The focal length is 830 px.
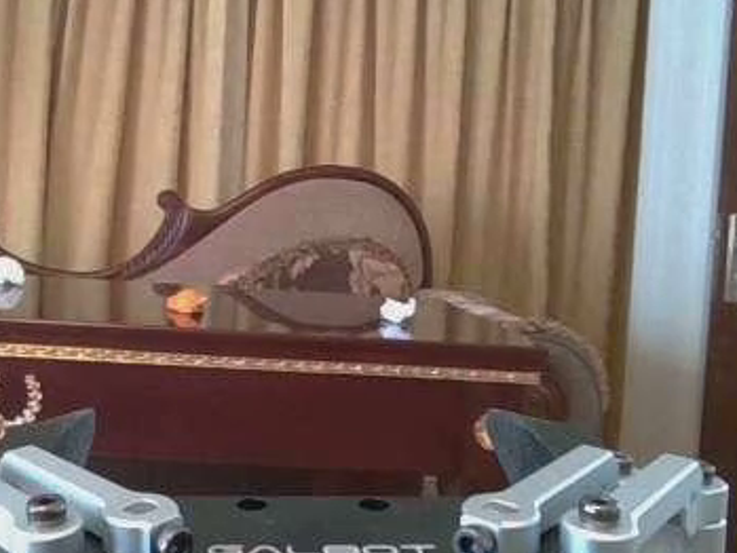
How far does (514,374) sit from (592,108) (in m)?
2.542

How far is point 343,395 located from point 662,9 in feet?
7.527

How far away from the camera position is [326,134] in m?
3.090

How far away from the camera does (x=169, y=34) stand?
2.904 meters

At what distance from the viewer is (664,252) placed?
269.1 centimetres

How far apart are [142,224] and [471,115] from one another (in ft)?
4.275

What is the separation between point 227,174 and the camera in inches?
116.60

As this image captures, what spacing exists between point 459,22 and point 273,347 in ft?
8.143

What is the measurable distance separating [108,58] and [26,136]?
413mm

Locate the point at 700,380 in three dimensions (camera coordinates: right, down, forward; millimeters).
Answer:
(912, 288, 2462)

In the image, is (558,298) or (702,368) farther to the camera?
(558,298)

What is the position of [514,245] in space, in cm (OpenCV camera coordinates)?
(54.1, -12.0, 323.6)

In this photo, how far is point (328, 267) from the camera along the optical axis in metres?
2.280

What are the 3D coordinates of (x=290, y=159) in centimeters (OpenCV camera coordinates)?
(-29.3, -43.6, 304.5)

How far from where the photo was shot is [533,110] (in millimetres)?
3208

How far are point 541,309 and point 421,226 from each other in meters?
0.775

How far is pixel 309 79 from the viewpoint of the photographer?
3057 millimetres

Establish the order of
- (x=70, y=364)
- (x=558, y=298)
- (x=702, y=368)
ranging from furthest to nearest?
(x=558, y=298) → (x=702, y=368) → (x=70, y=364)

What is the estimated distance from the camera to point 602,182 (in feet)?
10.838

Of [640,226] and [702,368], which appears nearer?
[702,368]

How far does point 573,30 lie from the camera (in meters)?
3.239

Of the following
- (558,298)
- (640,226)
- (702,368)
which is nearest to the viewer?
(702,368)

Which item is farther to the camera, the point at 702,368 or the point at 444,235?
the point at 444,235
